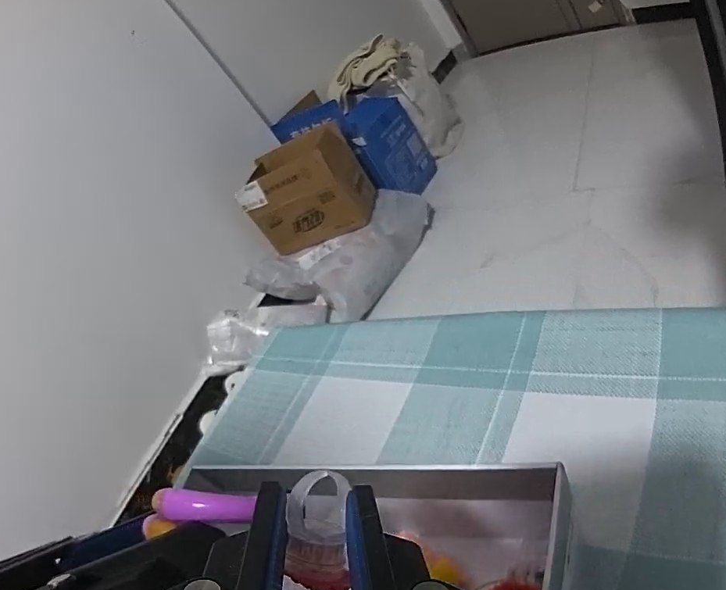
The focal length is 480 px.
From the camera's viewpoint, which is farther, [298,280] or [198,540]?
[298,280]

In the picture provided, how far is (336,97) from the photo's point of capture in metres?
1.364

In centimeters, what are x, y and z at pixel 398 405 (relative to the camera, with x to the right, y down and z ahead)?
(2.1, 6.3, 27.1)

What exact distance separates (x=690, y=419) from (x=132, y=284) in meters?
1.038

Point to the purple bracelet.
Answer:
(198, 504)

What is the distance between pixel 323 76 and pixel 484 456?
1.538 metres

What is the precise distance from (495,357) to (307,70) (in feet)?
4.700

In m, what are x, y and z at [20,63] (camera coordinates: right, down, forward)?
(-0.706, -0.542, 0.760)

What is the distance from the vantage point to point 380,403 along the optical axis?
0.919 feet

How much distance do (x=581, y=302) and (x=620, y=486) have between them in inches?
27.49

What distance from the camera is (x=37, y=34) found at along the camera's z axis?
2.573 feet

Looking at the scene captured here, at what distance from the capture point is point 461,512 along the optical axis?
0.549ft

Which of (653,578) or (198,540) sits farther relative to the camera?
(653,578)

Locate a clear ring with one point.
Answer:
(317, 495)

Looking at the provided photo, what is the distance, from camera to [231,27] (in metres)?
1.221

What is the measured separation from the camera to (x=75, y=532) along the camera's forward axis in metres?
0.808

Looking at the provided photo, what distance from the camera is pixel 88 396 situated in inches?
34.63

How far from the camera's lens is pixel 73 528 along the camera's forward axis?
2.637 ft

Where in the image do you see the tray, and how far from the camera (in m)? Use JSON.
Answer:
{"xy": [470, 480], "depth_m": 0.153}

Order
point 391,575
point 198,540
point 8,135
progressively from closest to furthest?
point 391,575 < point 198,540 < point 8,135
